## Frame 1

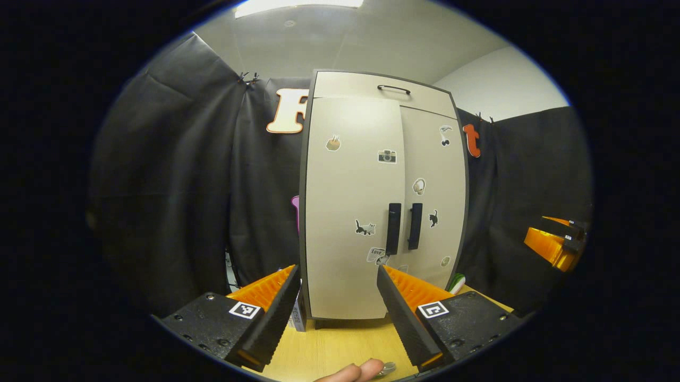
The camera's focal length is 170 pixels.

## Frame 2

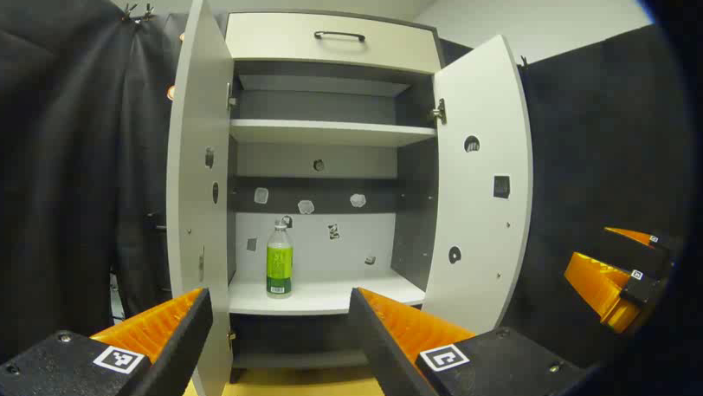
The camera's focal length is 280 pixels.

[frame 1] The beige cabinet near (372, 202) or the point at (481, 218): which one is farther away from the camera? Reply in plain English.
The point at (481, 218).
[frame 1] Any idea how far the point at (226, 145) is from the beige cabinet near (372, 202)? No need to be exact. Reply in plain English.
69 cm or so.
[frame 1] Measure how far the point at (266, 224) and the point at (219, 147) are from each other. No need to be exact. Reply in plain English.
I get 46 cm.
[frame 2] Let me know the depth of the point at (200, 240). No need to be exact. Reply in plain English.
Approximately 32 cm.
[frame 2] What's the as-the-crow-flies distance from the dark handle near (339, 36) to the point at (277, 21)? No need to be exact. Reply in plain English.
It comes to 15 cm.
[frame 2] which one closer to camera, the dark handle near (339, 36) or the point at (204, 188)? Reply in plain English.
Should be the point at (204, 188).
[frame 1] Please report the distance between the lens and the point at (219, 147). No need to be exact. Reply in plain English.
It's 58 cm away.
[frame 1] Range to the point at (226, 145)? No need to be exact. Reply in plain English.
Close to 62 cm.
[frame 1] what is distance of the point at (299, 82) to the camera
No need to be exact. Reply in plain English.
Roughly 73 cm from the viewpoint.
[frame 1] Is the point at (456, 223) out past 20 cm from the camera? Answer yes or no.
yes
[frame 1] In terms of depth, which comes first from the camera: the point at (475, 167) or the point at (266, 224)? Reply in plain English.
Going with the point at (266, 224).
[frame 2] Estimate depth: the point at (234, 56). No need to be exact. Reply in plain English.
It's roughly 47 cm from the lens.
